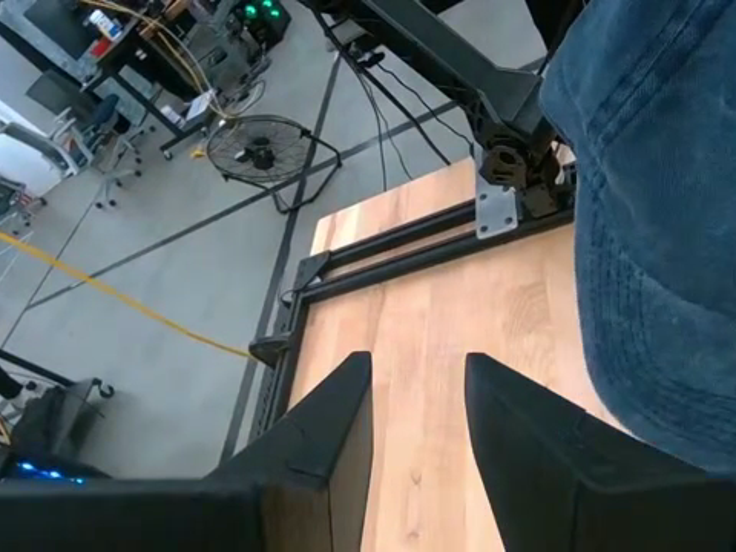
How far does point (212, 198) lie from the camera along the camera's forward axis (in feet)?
11.609

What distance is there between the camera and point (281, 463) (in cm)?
6.0

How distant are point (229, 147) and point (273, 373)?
2146 millimetres

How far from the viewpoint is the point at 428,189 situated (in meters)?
0.745

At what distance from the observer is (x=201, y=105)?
14.528 feet

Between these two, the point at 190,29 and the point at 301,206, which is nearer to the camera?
the point at 301,206

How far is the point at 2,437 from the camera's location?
243.4cm

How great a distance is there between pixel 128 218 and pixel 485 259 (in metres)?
4.460

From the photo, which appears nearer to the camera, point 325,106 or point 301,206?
point 301,206

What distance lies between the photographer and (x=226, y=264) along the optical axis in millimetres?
2872

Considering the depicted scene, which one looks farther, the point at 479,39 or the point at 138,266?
the point at 138,266

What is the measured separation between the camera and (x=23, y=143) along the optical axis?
510.5 centimetres

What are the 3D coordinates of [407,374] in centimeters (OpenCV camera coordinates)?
(4.5, 11.4, 57.4)

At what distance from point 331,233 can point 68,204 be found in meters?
5.722

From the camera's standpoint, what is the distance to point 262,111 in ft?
12.971

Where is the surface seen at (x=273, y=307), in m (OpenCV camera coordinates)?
(-0.444, 0.149, 2.334)

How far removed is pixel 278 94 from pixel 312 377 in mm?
3732

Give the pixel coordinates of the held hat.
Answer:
(701, 230)
